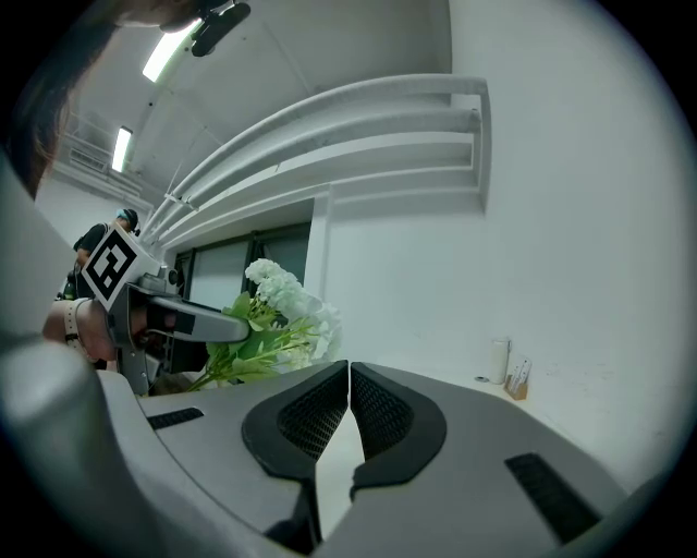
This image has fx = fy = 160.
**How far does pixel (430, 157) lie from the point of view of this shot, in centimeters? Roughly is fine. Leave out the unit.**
85

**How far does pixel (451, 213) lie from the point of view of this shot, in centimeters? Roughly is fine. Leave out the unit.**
79

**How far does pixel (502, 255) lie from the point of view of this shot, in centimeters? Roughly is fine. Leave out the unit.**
59

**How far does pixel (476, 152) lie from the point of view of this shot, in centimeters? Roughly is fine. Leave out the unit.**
67

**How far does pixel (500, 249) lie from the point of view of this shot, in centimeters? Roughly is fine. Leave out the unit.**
61

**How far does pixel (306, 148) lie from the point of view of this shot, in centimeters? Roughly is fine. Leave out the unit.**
84

